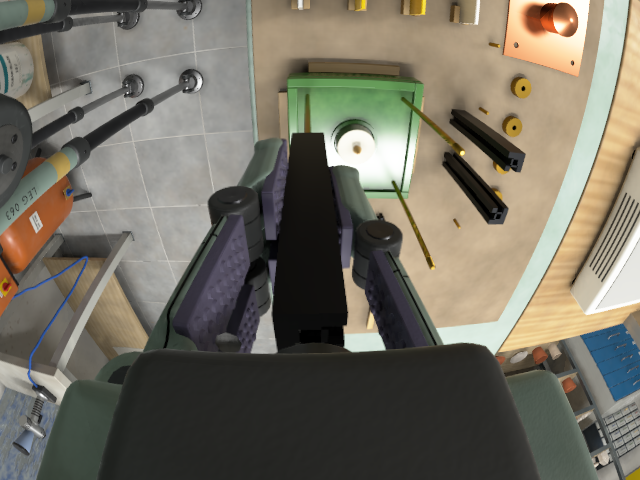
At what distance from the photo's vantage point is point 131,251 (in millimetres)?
1540

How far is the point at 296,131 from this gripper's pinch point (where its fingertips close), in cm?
20.5

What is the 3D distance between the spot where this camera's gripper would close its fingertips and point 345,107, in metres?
0.21

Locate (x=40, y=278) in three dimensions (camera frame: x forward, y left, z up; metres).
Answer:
(1.319, 1.534, -0.211)

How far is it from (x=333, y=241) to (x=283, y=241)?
0.59 inches

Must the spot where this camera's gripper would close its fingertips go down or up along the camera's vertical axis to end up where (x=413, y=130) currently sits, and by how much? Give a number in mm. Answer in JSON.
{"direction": "up", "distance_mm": 99}

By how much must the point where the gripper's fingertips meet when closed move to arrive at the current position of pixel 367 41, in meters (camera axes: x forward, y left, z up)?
(0.158, -0.053, 0.189)

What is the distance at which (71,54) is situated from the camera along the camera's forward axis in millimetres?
910

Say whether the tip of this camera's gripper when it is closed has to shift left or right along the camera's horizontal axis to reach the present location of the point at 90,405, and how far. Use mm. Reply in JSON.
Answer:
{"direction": "left", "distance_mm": 30}

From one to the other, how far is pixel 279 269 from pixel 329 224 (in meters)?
0.03

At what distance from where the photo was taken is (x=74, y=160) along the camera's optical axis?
45.7 centimetres

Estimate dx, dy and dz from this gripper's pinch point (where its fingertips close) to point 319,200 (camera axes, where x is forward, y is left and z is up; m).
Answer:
(-0.015, -0.005, -0.001)

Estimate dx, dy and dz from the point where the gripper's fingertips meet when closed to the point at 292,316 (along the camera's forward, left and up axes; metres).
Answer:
(-0.057, 0.002, -0.033)

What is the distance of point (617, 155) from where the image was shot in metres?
0.37

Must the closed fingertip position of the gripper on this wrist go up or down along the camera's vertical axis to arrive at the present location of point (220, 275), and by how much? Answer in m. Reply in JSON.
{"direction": "down", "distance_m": 0.023}

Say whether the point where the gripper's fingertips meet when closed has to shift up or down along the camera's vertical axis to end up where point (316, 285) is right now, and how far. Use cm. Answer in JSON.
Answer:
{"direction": "down", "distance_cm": 2.6}

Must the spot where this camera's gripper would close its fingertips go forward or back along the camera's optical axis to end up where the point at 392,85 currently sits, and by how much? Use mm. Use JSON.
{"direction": "forward", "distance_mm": 155}

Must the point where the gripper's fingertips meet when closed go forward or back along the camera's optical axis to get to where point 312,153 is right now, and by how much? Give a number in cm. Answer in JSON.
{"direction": "forward", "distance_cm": 2.1}

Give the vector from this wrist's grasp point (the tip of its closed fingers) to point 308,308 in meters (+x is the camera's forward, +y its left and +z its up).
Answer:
(-0.056, -0.002, -0.031)

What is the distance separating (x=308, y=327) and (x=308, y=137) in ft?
0.40
